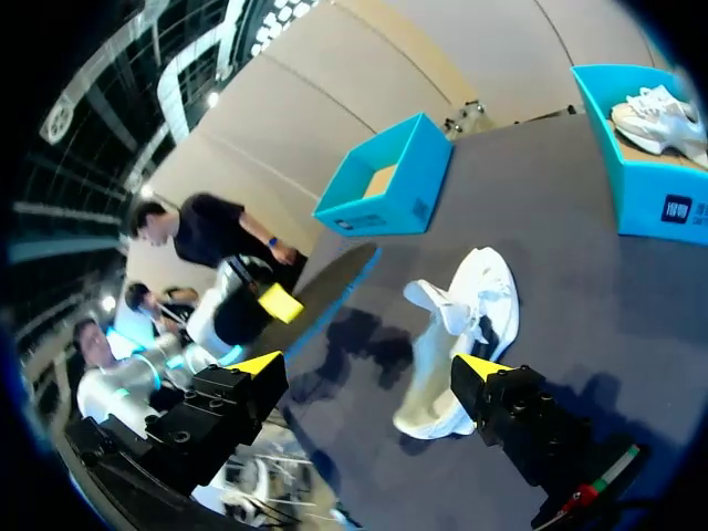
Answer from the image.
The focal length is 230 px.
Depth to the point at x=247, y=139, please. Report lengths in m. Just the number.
1.45
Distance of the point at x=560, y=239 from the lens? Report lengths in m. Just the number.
0.27
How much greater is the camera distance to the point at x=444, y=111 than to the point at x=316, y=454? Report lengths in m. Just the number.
1.47
